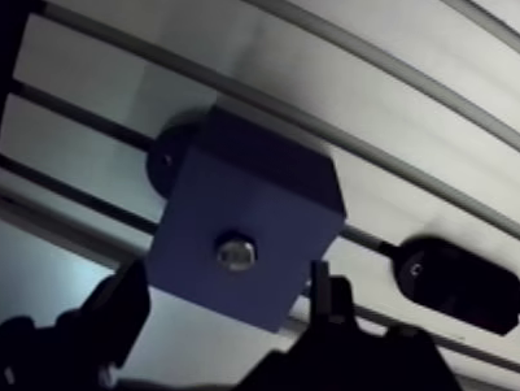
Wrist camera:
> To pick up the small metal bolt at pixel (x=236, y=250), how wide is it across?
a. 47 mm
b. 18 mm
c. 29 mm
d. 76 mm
b
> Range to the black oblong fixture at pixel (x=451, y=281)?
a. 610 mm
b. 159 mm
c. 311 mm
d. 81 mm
c
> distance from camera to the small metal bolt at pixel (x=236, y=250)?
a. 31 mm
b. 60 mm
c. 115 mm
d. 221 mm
d
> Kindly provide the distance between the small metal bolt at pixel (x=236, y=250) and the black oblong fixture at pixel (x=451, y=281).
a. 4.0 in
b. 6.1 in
b
